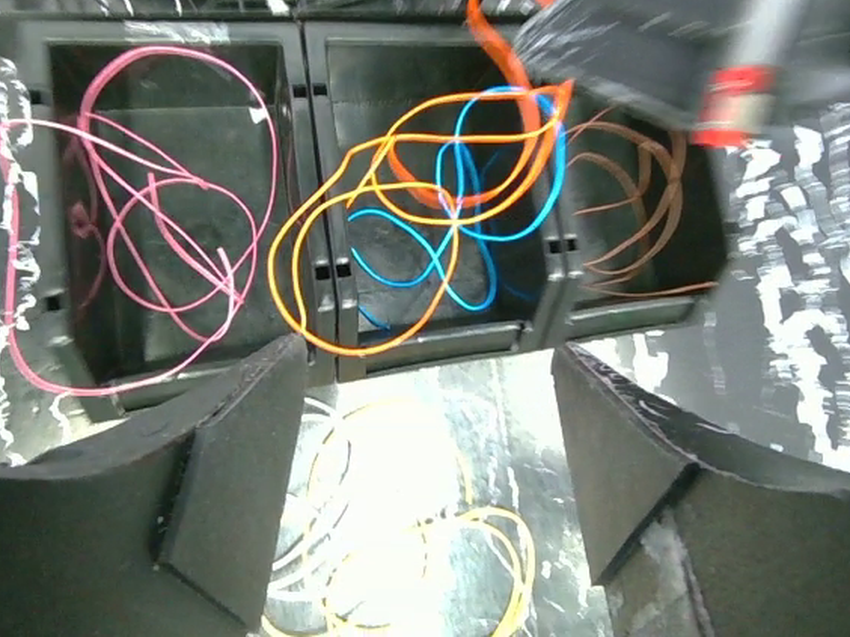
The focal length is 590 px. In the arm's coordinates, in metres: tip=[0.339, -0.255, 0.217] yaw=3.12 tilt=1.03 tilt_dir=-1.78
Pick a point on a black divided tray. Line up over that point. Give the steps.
Black divided tray: at (175, 101)
Going straight down, the gripper lands at: (346, 358)
Gap right in the image: about -0.094 m
Gap up in the image: about 0.141 m
Image right, in the arm's axes = (cos(yaw), sin(yaw)) = (cos(3.12), sin(3.12)) = (-1.000, 0.022)
Image up, in the arm's axes = (-sin(yaw), cos(yaw)) = (-0.022, -1.000)
Move = gap right * image right + gap up * image up = -0.094 * (-1.000, 0.022) + 0.141 * (-0.022, -1.000) = (0.091, -0.143) m
New position = tip + move = (0.339, -0.255) + (0.091, -0.143) = (0.430, -0.398) m
Length of the move = sqrt(0.091^2 + (-0.143)^2) = 0.169 m
Already lined up (within 0.02 m)? 0.169 >= 0.02, so no
